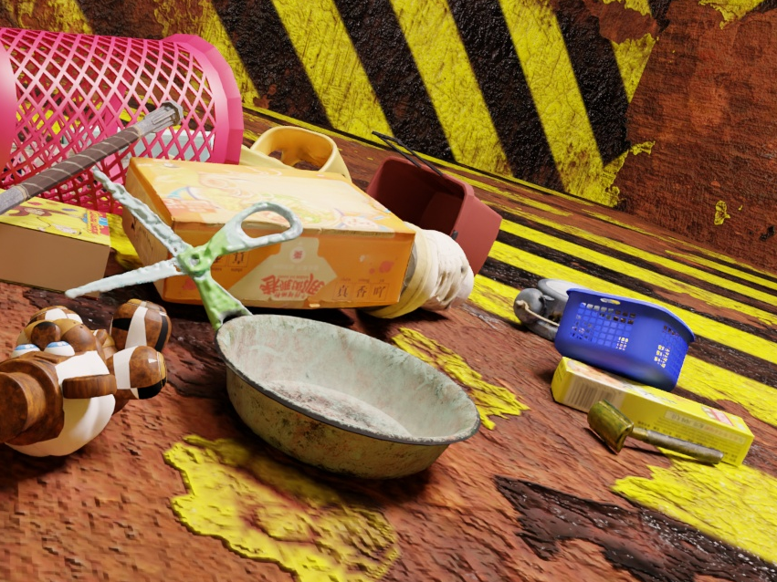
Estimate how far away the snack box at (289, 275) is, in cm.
66.8
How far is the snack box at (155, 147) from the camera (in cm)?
95.6
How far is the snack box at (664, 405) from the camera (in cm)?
66.8
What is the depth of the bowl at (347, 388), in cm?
48.4
